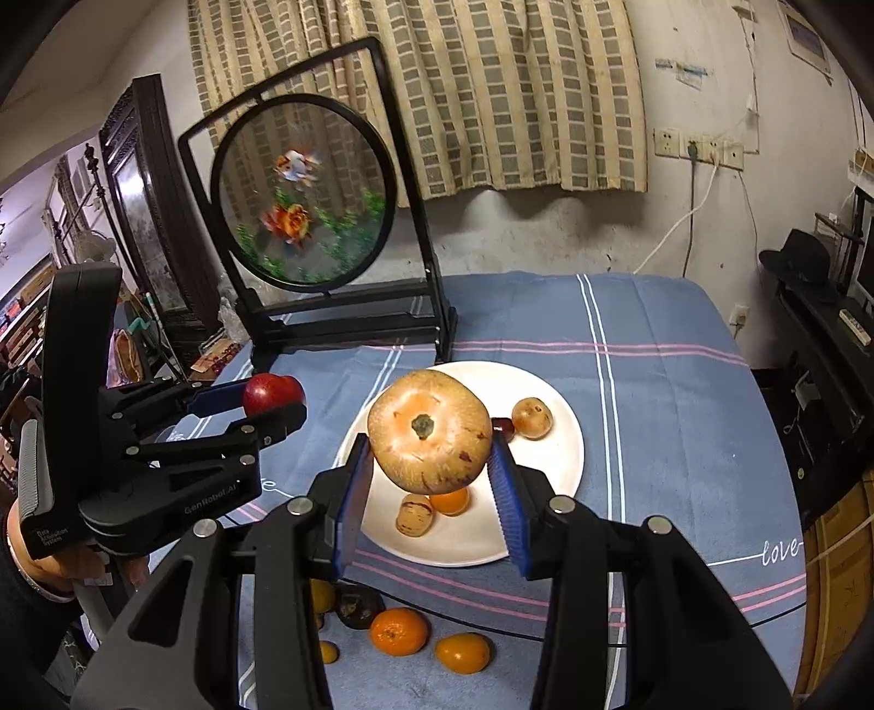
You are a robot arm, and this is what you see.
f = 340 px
Would the red fruit at 268,390 need a longer hook than the tan round fruit at 429,427 to pull it in to the camera? Format: JSON
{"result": "yes"}

Dragging the blue cloth at 660,388 to the right in the image: away from the centre or toward the centre? Format: JSON
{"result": "away from the centre"}

Suppose another picture is butted against this photo's left edge. Is the blue cloth at 660,388 nearer that shared border than the opposite edge? Format: JSON
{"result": "no"}

